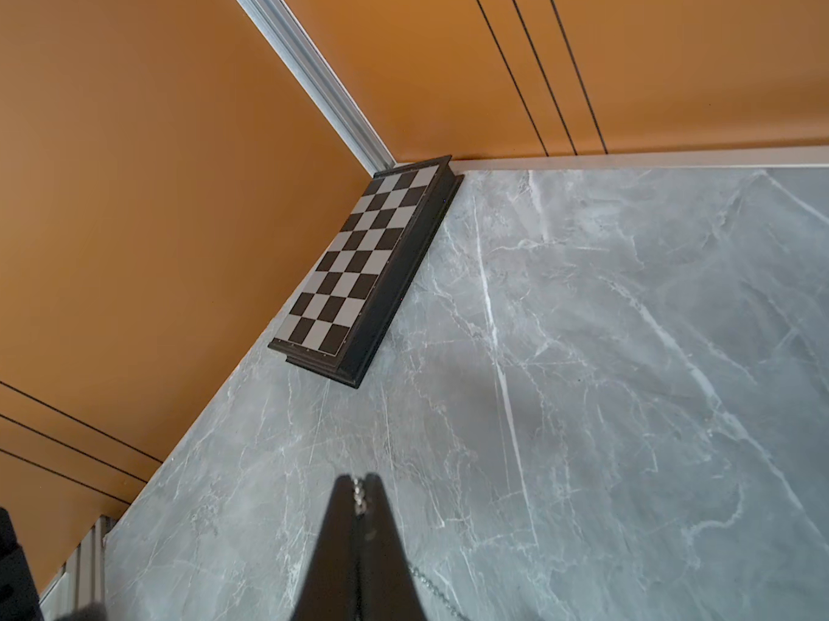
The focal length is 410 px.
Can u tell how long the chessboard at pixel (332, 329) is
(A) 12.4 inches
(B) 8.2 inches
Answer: (A)
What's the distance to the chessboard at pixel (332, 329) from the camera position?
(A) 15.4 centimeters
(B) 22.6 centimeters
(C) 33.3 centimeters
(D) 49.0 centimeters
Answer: (D)
